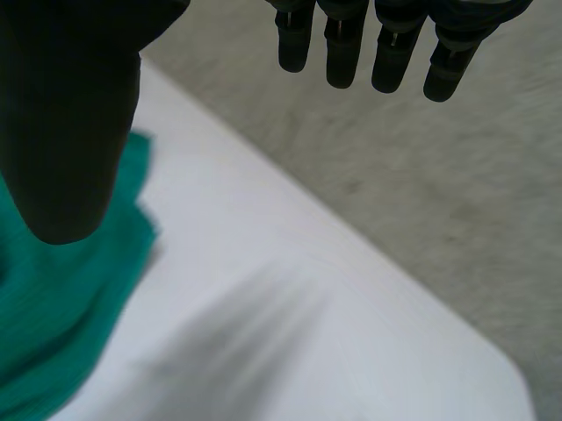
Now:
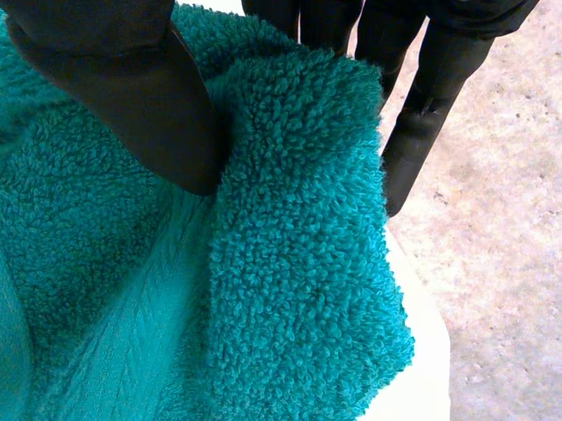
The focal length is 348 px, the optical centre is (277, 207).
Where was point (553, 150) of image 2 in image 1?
[534, 171]
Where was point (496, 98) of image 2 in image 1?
[464, 144]
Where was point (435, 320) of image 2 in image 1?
[499, 360]
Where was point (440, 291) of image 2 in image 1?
[492, 328]
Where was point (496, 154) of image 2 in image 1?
[486, 189]
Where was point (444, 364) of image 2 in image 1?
[526, 406]
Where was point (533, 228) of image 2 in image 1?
[551, 243]
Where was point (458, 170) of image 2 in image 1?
[459, 212]
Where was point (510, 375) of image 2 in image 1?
out of view
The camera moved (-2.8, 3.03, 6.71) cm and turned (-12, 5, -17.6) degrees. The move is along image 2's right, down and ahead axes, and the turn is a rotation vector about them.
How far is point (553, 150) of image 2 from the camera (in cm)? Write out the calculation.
Match in image 1: (534, 171)
Lens distortion: small
With the camera's turn undone = (534, 171) rotated by (12, -5, 17.6) degrees = (504, 174)
Parallax in x = 504 - 553 = -49 px
Pixels from centre = 504 - 277 = 227 px
Depth = (focal length * move right - pixels from centre * move ahead) / parallax = (348 * (-2.8) - 227 * 6.71) / (-49) = (-974.4 - 1523.17) / (-49) = -2497.57 / (-49) = 51.0 cm
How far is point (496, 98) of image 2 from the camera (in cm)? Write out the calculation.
Match in image 1: (464, 144)
Lens distortion: small
With the camera's turn undone = (464, 144) rotated by (12, -5, 17.6) degrees = (455, 127)
Parallax in x = 455 - 496 = -41 px
Pixels from centre = 455 - 277 = 178 px
Depth = (focal length * move right - pixels from centre * move ahead) / parallax = (348 * (-2.8) - 178 * 6.71) / (-41) = (-974.4 - 1194.38) / (-41) = -2168.78 / (-41) = 52.9 cm
